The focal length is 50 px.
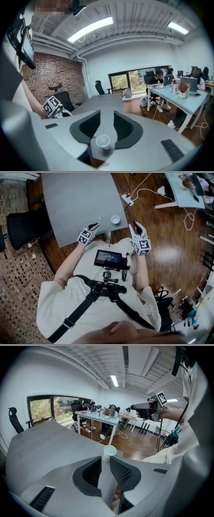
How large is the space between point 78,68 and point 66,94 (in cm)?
163.9

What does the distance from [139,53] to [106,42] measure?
4.707 feet

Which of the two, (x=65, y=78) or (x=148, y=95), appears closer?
(x=148, y=95)

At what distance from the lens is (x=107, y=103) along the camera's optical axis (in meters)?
0.808

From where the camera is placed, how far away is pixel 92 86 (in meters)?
2.455

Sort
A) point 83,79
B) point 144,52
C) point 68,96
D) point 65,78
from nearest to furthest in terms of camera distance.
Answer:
1. point 68,96
2. point 65,78
3. point 144,52
4. point 83,79

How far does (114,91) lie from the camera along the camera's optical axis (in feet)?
7.732

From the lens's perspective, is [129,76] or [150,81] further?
[129,76]

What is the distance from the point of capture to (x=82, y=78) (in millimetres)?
2429

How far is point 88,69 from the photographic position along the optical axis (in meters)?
2.356

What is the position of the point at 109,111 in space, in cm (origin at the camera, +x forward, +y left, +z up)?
(57.4, -2.6, -32.6)

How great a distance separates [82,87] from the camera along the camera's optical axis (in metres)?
2.322

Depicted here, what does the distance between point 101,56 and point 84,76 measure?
47.14 inches

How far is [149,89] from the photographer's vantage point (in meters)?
0.985

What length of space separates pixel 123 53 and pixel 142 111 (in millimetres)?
2254

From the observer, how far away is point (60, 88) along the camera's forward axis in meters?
1.281

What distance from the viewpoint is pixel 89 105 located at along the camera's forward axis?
810 mm

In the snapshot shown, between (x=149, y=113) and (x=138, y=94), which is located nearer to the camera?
(x=149, y=113)

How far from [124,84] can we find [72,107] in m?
2.172

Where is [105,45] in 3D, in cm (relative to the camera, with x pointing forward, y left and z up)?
(153.7, 9.1, 141.4)

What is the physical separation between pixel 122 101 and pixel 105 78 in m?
1.643

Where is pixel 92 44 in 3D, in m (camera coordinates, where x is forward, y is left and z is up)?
(1.467, 0.541, 1.451)

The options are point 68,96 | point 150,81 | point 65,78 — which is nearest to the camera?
point 68,96
